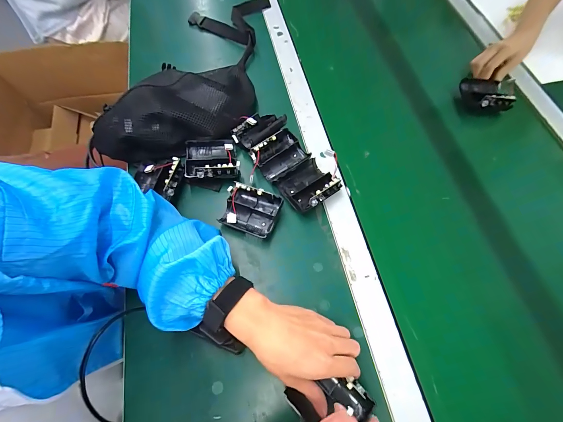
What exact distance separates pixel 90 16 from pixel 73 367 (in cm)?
111.7

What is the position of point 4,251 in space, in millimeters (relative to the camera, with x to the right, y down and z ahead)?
(-207, 31, 204)

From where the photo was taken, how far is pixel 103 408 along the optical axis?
29.0cm

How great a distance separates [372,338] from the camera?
0.346 m

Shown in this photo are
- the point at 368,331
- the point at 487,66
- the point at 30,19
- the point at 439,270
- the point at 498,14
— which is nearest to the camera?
the point at 368,331

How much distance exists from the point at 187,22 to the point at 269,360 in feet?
2.330

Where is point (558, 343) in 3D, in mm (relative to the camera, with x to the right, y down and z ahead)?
(528, 253, 520)

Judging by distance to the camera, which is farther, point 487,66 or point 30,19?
point 30,19

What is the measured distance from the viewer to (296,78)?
529mm

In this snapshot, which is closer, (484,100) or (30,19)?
(484,100)

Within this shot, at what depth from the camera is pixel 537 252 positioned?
57.2 centimetres

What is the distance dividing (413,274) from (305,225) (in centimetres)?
38.5

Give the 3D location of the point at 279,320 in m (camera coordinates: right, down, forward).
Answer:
(-0.002, 0.117, 0.291)

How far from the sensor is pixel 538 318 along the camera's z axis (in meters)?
0.547

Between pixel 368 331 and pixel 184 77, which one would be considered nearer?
pixel 368 331

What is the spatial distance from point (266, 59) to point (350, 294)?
479 mm

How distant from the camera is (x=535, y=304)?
557 mm

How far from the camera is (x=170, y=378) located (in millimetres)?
327

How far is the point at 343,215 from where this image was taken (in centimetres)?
41.4

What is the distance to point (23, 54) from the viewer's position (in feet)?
3.023

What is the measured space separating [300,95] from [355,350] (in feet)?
1.409

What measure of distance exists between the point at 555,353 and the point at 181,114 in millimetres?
799

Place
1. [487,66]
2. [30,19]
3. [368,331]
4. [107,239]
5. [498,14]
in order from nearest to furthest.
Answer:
[107,239], [368,331], [487,66], [498,14], [30,19]
